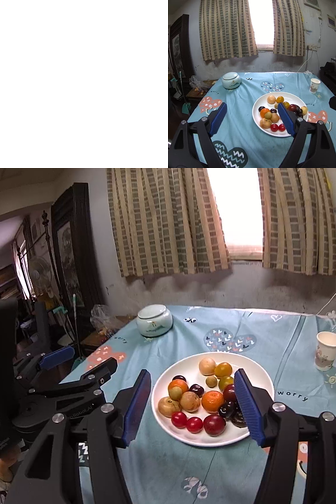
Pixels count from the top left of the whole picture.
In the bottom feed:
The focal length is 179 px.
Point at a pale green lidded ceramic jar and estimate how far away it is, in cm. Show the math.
Pixel: (154, 318)
Edge pixels: (137, 325), (172, 316)
Apparent span = sqrt((172 - 137)^2 + (325 - 316)^2) = 36 px
Actual span ≈ 13.4 cm
Distance from the camera = focal length * actual span / apparent span = 179 * 13.4 / 36 = 66.6 cm
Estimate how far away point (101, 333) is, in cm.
129.3
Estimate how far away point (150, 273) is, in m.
1.254
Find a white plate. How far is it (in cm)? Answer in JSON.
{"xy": [256, 370], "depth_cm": 38.8}
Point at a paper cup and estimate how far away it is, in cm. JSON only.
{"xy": [327, 351], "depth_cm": 33.3}
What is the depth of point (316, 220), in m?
0.617
